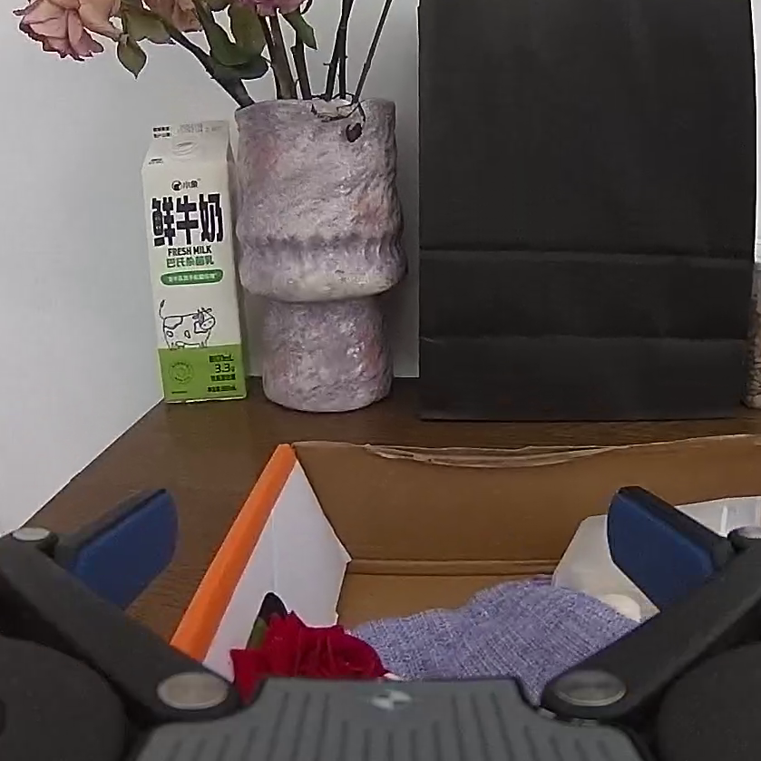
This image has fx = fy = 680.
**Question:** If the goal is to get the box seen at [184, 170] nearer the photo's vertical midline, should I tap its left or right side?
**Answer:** left

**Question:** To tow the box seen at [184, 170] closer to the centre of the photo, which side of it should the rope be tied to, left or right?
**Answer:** right

